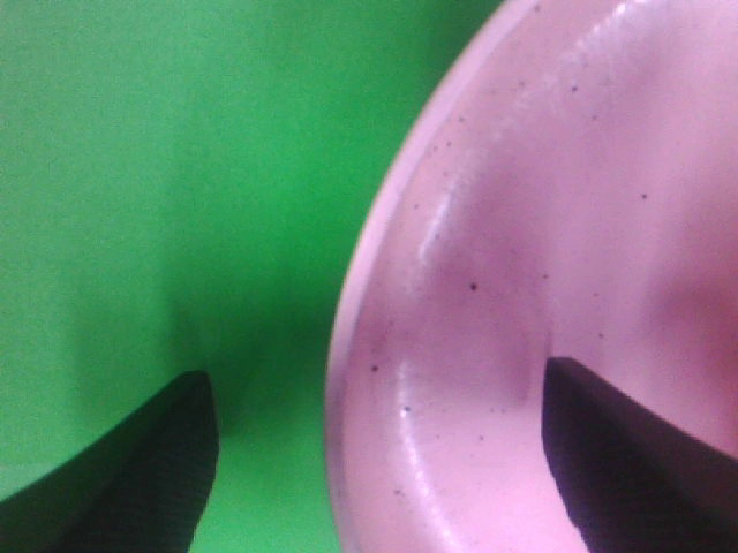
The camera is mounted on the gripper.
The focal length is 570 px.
In the wrist camera view, aligning the jaws with the pink plate seen at (555, 212) takes a move of 4 cm right and 4 cm up.
